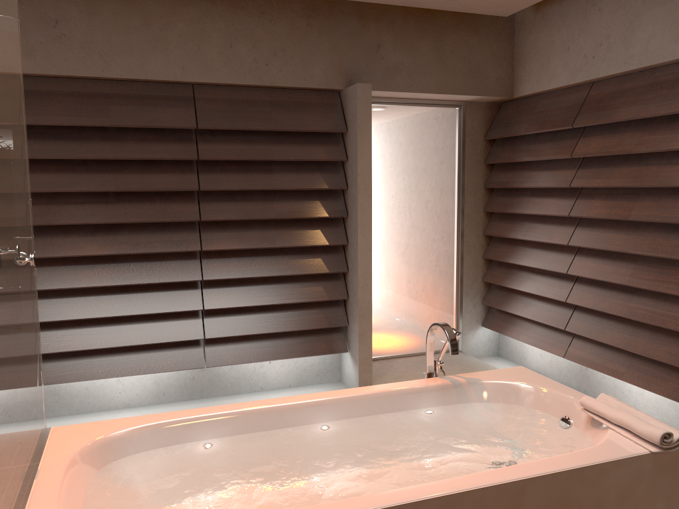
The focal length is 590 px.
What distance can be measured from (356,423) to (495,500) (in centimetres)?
75

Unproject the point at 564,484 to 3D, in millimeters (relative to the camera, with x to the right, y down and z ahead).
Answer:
(670, 684, 1751)

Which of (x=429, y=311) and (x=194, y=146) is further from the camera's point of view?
(x=429, y=311)

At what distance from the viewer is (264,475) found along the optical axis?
6.24 feet

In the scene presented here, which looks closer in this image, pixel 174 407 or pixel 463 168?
pixel 174 407

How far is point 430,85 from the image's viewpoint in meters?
4.18

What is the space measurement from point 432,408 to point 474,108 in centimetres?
288

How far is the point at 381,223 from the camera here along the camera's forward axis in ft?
14.7

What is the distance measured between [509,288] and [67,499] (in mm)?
3631

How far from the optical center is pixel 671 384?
125 inches

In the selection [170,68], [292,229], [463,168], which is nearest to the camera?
[170,68]

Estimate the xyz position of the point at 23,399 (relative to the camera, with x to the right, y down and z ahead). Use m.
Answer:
(-0.91, 0.42, 1.69)

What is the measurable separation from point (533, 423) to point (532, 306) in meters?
2.09

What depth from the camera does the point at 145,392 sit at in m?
3.84

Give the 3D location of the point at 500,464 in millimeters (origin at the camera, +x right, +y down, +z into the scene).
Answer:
(539, 701, 1964)

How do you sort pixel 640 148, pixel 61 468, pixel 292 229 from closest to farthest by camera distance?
1. pixel 61 468
2. pixel 640 148
3. pixel 292 229

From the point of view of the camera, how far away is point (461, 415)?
2383mm

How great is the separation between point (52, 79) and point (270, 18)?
1.37m

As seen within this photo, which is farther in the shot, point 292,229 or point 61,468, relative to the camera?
point 292,229

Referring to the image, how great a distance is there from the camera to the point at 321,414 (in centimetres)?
233

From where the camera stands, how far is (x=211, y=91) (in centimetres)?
374

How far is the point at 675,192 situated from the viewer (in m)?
3.16

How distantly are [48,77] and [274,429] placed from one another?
2.54m
